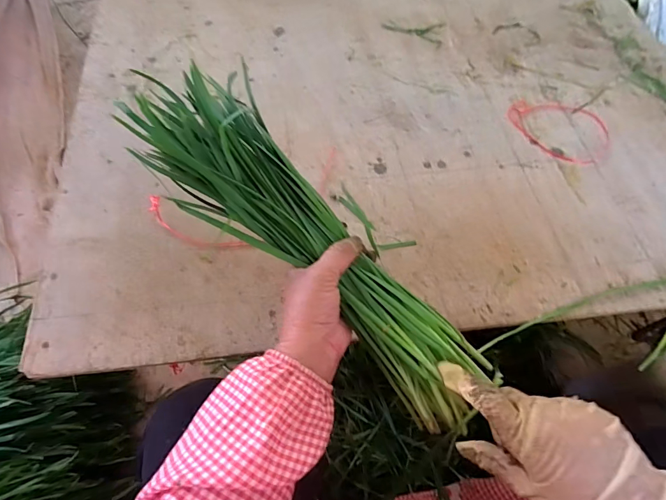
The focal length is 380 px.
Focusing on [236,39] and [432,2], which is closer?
[236,39]

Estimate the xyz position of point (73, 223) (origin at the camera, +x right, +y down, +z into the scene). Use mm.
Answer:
(-317, -32, 435)

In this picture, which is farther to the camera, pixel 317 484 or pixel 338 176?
pixel 317 484

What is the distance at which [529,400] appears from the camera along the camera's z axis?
289 millimetres

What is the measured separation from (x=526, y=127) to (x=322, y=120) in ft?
0.932

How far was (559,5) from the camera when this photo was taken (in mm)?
690

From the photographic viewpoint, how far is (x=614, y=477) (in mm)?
251

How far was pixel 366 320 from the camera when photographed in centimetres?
32.7

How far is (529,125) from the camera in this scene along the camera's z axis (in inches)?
22.25

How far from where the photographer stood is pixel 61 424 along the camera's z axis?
56.4 centimetres

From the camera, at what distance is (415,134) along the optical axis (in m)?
0.548

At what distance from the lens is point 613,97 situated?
0.598 metres

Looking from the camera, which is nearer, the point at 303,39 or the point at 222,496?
the point at 222,496

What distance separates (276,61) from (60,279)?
440 mm

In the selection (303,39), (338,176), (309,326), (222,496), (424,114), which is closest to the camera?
(222,496)

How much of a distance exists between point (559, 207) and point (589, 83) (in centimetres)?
24.8

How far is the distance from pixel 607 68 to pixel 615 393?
0.496 meters

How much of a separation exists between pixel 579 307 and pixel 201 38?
2.136ft

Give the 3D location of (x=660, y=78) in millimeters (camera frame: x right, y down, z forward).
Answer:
(474, -251, 613)

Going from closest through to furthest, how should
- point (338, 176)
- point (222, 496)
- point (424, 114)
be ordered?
point (222, 496) → point (338, 176) → point (424, 114)

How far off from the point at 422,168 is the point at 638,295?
27.7 centimetres

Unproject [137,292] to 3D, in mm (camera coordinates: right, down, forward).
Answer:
(-222, 48, 411)

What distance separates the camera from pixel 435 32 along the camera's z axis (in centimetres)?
65.4
